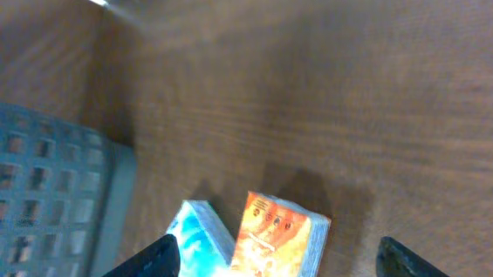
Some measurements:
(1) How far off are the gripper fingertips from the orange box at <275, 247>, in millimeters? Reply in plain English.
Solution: 67 mm, roughly.
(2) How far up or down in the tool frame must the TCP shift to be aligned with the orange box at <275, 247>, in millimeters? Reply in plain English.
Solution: Move 46 mm down.
